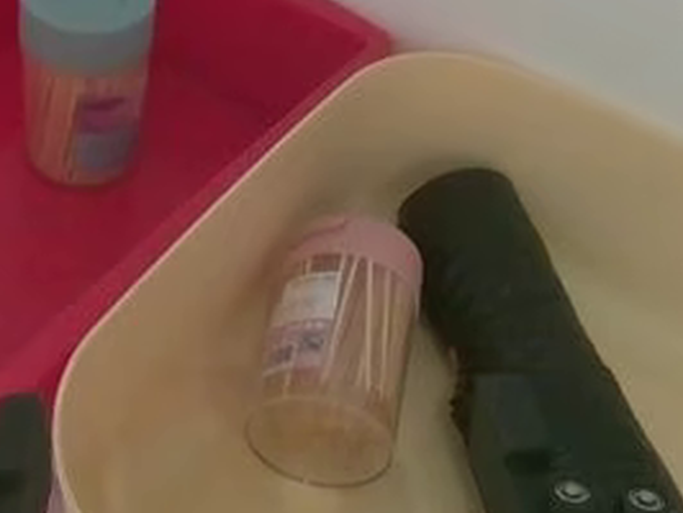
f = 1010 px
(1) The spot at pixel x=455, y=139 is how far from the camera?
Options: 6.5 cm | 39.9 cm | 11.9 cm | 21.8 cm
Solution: 39.9 cm
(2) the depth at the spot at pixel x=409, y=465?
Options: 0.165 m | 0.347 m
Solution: 0.347 m
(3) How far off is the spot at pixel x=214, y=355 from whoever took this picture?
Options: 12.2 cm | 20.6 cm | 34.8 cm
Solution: 34.8 cm
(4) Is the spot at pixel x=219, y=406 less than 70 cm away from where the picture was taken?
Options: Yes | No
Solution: Yes
